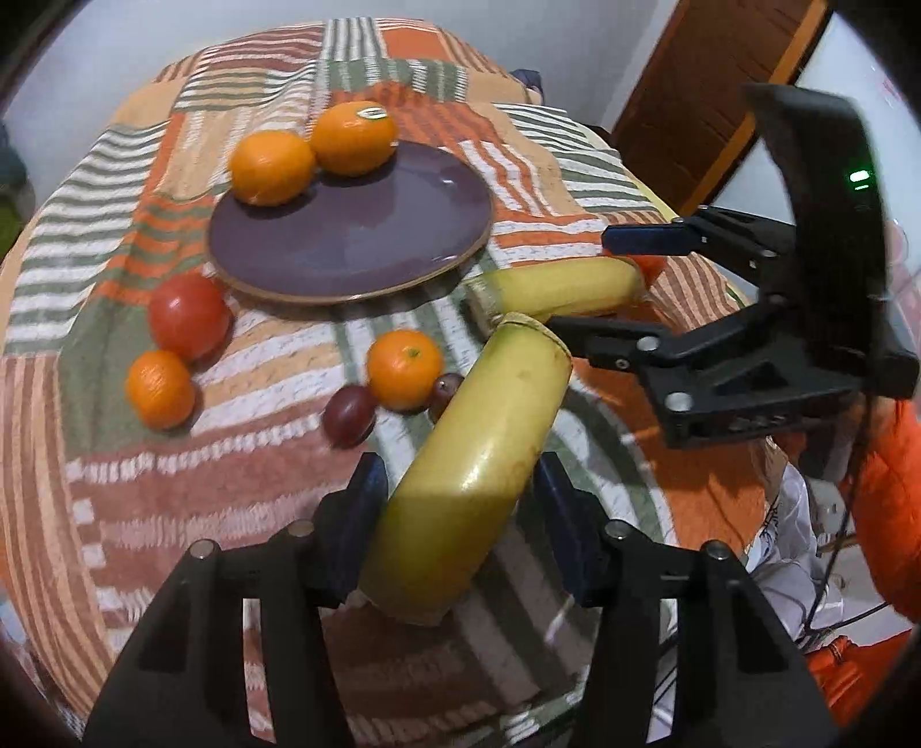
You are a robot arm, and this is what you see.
To carry something from the small orange fruit at (404, 359) over to the red round tomato at (190, 315), which direction in the camera image does the arm travel, right or left?
left
If the red round tomato at (190, 315) tows the small orange fruit at (404, 359) behind it, which way is the pair heading in the image, left or right?
left
